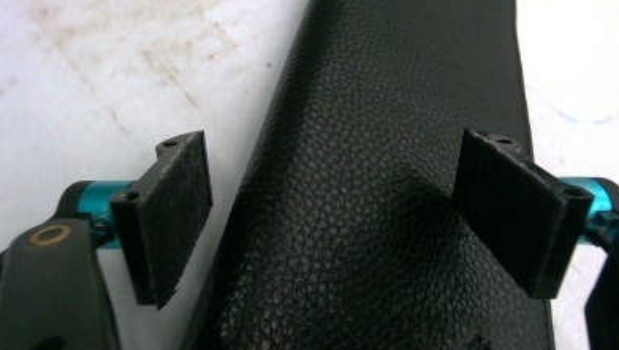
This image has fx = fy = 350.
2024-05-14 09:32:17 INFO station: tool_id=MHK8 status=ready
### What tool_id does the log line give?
The tool_id in the log line is MHK8.

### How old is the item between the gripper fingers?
I can't tell its age from the photo.

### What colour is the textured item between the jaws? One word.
Black

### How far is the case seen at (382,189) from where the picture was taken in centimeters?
9.2

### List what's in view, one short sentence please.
A black leather-look item lies on a pale, marked surface between two gripper fingers with teal parts.

